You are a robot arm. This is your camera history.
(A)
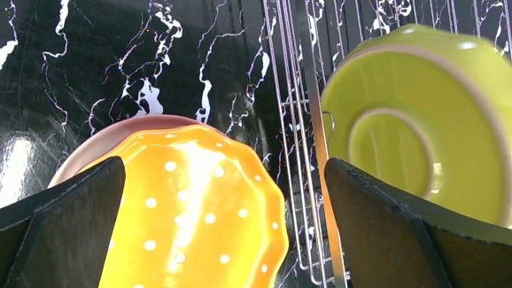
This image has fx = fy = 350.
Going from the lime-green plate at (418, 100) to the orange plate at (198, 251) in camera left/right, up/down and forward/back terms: 14.1 cm left, 12.6 cm down and 9.6 cm forward.
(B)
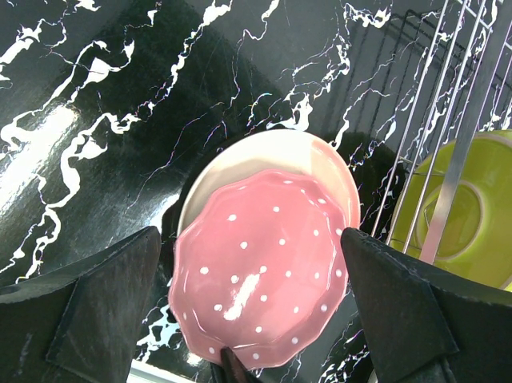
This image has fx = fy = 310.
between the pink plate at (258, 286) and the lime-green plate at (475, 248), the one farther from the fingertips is the lime-green plate.
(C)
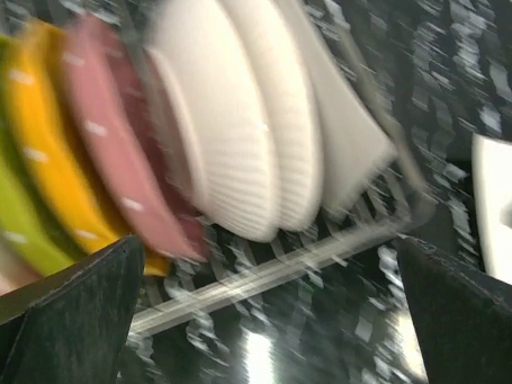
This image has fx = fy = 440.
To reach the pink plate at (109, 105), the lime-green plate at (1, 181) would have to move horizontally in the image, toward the right.
